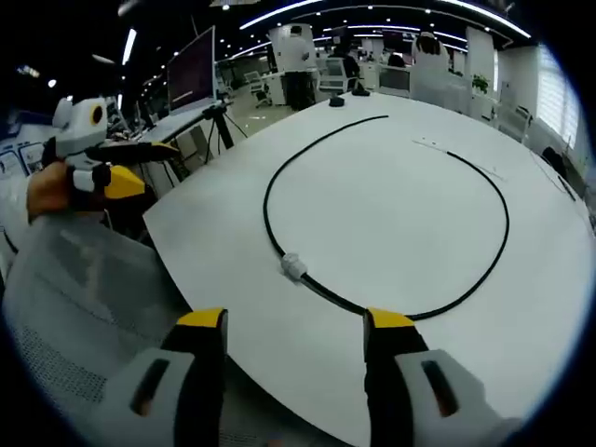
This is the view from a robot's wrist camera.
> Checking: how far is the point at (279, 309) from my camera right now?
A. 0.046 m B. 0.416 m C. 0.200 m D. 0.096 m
C
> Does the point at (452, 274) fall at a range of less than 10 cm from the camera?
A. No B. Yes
A
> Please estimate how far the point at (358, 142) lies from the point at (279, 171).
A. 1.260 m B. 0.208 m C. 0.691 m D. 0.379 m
B
